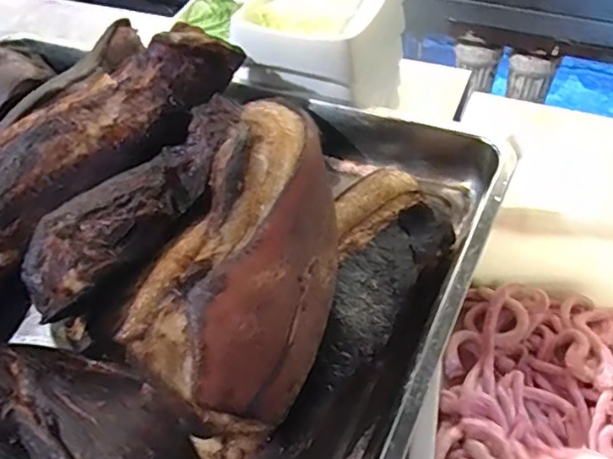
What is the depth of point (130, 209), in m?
0.404
